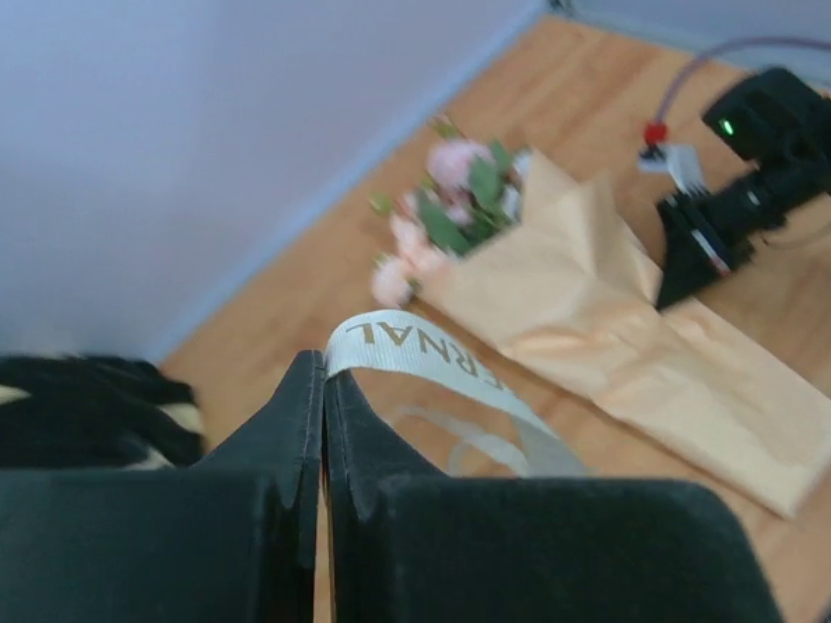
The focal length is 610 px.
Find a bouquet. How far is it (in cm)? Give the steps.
Location: (446, 216)
Opposite edges: (374, 297), (499, 142)
Size in the image = √((499 − 374)² + (297 − 142)²) = 199 px
Actual size ≈ 25.7 cm
Distance = focal length × actual size / size in the image = 610 × 25.7 / 199 = 78.8 cm
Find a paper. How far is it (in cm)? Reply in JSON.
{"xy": [550, 293], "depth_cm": 64.6}
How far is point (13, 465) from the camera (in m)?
0.521
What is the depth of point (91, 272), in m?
0.748
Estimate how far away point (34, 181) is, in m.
0.650
